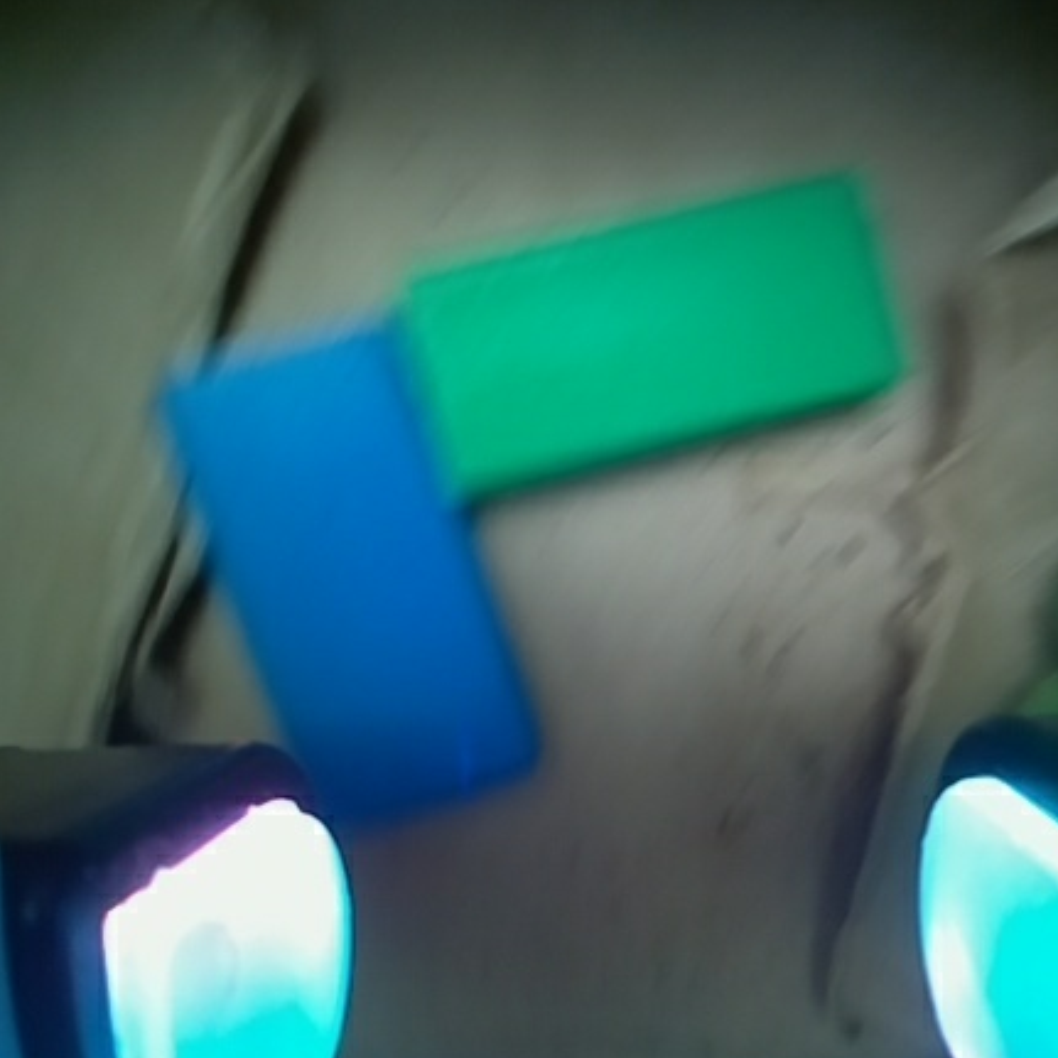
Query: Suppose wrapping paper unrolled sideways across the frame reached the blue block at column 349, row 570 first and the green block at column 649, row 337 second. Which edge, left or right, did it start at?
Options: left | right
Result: left
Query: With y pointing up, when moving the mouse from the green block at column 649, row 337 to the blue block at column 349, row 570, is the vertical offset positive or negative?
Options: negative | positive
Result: negative
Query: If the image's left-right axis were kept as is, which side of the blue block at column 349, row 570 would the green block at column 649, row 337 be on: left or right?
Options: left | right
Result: right
